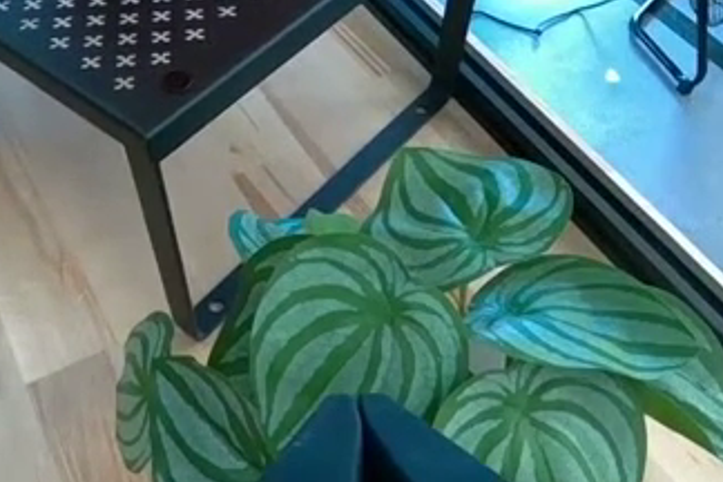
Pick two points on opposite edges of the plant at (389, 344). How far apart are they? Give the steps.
Physical span ≈ 18.6 cm
Edge pixels: (127, 346), (719, 343)
Span in the image = √((719 - 127)² + (346 - 343)²) = 592 px
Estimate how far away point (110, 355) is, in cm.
33.3
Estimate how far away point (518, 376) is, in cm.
18.1
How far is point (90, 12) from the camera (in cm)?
25.1
